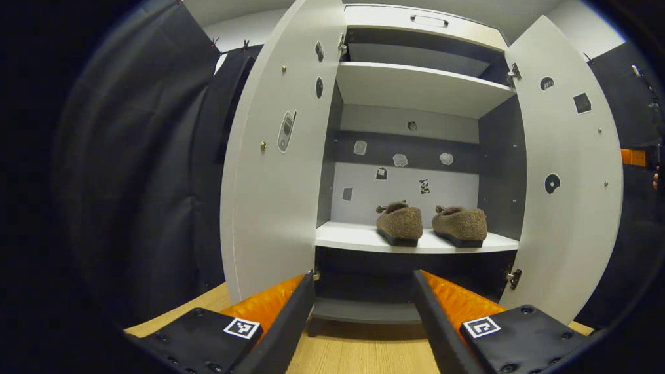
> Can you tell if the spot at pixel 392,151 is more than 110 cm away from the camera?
no
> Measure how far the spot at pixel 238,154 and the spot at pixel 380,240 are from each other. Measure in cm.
40.2 cm
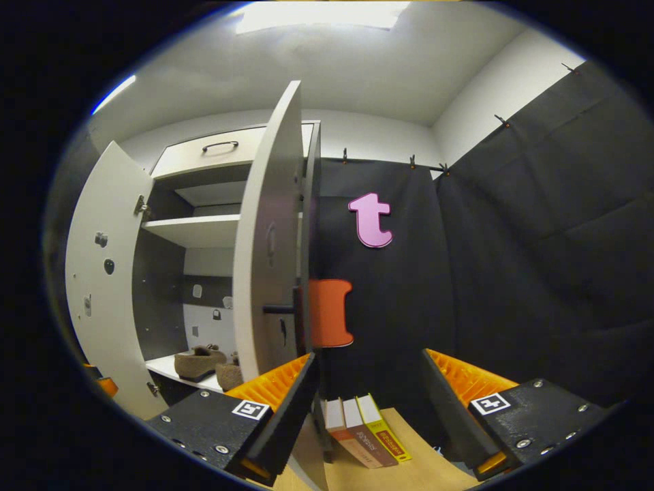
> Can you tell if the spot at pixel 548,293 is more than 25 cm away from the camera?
yes
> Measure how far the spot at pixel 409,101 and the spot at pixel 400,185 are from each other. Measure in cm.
114.0 cm
